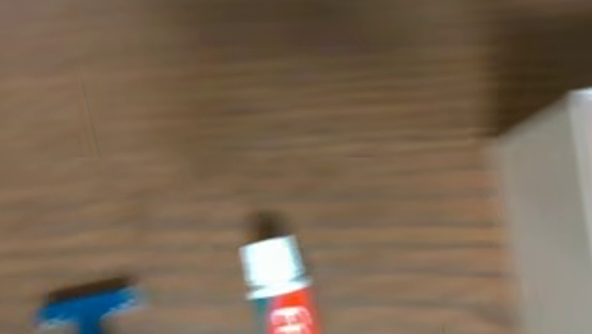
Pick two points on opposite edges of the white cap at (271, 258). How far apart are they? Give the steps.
Physical span ≈ 2.0 cm
Edge pixels: (267, 239), (277, 285)
Span in pixels = √((277 - 267)² + (285 - 239)²) = 47 px
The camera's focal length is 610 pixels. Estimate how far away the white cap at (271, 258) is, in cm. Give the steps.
Depth = focal length · physical span / span in pixels = 610 · 2.0 / 47 = 26.0 cm
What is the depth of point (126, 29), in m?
0.27
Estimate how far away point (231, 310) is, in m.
0.27
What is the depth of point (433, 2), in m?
0.28
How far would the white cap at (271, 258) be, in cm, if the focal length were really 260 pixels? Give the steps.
Depth = focal length · physical span / span in pixels = 260 · 2.0 / 47 = 11.1 cm
